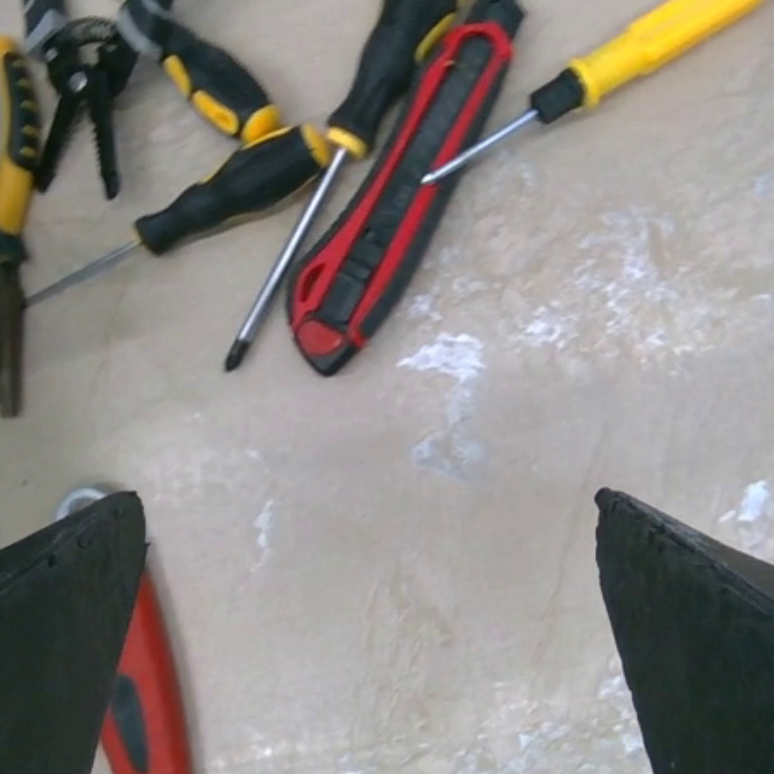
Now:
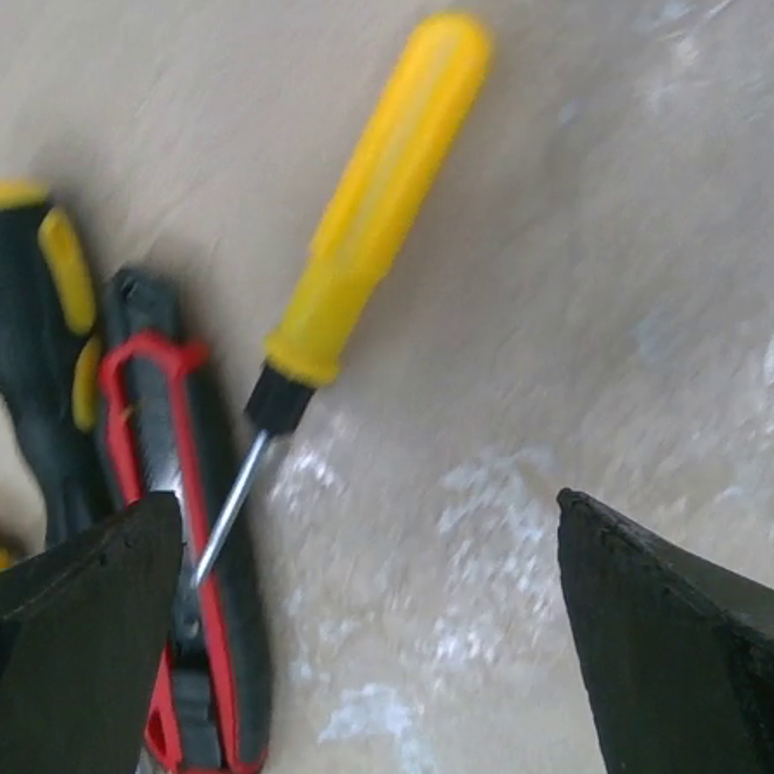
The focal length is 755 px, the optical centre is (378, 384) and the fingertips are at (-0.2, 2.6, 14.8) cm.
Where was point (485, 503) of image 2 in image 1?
[617, 240]
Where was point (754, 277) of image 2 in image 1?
out of view
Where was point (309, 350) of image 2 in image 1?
[596, 75]
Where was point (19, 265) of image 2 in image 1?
out of view
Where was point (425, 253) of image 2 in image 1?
[669, 79]
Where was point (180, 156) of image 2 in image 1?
out of view
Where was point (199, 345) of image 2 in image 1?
[513, 52]
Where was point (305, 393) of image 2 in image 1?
[576, 100]
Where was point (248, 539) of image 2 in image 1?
[451, 194]
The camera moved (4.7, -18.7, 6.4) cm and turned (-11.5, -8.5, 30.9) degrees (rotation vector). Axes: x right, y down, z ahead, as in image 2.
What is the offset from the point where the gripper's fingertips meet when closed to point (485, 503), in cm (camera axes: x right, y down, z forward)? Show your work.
Same point in image 1: (617, 240)
Lens distortion: small
Corrected for the turn = (617, 240) rotated by (11.5, 8.5, -30.9) degrees = (598, -83)
Disparity in y = -83 − 503 = -586 px
Pixels from centre = -83 − 384 = -467 px
Depth = (focal length × move down − pixels from centre × move ahead) / disparity = (755 × (-18.7) − (-467) × 6.4) / (-586) = (-14118.5 − (-2988.8)) / (-586) = -11129.7 / (-586) = 19.0 cm
Right of the camera = (x − centre x) × depth / focal length = (485 − 378) × 19.0 / 755 = 2.7 cm
Down from the camera = (y − centre y) × depth / focal length = (503 − 384) × 19.0 / 755 = 3.0 cm
From the fingertips = (right, down, depth) − fingertips = (2.7, 3.0, 19.0) − (-0.2, 2.6, 14.8) = (2.9, 0.4, 4.2) cm
Between the fingers? no
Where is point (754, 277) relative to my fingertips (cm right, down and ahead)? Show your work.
Same point in image 1: out of view, so can't triangulate
Estimated depth ≈ 15.9 cm
Right of the camera = (x − centre x) × depth / focal length = (754 − 378) × 15.9 / 755 = 7.9 cm
Down from the camera = (y − centre y) × depth / focal length = (277 − 384) × 15.9 / 755 = -2.3 cm
From the fingertips = (right, down, depth) − fingertips = (7.9, -2.3, 15.9) − (-0.2, 2.6, 14.8) = (8.1, -4.9, 1.1) cm
Between the fingers? no
